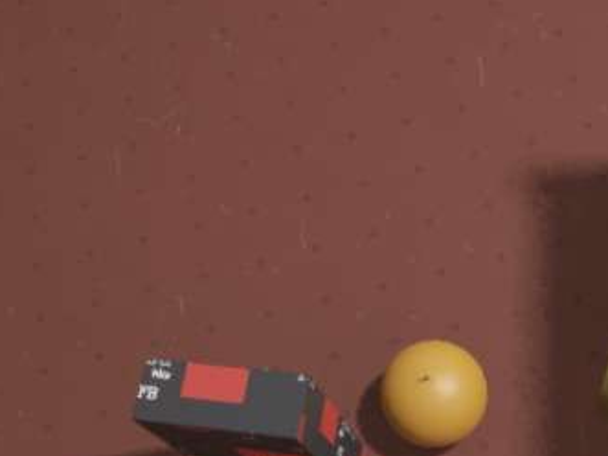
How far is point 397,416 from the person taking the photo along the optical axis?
716mm

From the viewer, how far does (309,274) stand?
844mm

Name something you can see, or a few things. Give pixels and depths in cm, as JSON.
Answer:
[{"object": "box", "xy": [252, 427], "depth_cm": 59.8}]

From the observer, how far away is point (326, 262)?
846 millimetres

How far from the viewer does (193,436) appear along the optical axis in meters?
0.64

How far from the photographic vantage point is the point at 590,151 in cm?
83.2

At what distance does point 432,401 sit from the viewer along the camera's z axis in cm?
70.2

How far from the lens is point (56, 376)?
2.818 ft
